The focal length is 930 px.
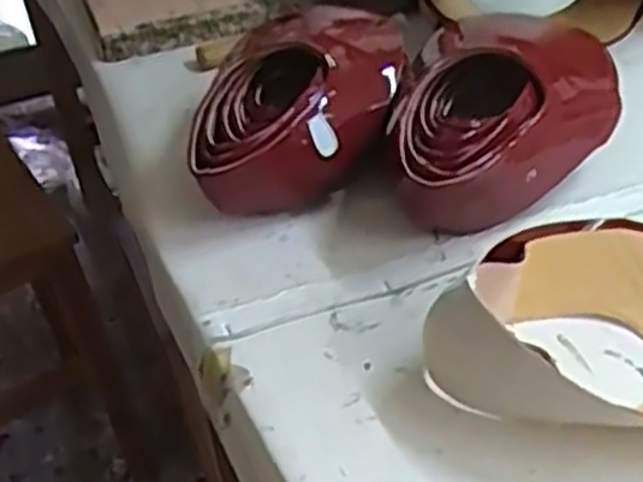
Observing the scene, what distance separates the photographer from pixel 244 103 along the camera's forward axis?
2.282 ft

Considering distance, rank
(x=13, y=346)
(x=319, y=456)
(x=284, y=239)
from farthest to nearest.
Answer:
(x=13, y=346), (x=284, y=239), (x=319, y=456)

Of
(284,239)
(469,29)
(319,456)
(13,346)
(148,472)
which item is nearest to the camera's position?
(319,456)

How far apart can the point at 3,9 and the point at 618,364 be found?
8.087 ft

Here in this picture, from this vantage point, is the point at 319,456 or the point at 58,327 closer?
the point at 319,456

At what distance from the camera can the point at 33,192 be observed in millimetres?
1255

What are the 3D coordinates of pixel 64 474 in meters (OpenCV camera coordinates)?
(-0.392, 0.355, 1.427)

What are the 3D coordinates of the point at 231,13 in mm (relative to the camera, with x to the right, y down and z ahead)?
(-90, -227, 929)

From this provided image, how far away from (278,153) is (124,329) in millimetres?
979

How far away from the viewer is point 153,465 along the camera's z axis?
1394 millimetres

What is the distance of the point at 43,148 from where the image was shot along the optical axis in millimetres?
2204

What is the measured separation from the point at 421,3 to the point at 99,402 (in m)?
0.87

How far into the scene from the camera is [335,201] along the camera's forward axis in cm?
68.3

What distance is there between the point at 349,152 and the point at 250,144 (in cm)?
8.2

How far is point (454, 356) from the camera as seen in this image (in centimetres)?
52.4

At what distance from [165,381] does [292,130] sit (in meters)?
0.90

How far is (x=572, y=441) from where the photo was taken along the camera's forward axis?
493mm

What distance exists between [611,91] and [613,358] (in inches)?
10.55

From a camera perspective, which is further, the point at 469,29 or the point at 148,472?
the point at 148,472

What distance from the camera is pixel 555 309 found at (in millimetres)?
569

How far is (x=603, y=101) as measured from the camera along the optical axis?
2.320 ft

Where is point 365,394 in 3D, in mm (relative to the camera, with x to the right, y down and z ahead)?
(26, 88, 534)

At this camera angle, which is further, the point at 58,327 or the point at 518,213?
the point at 58,327
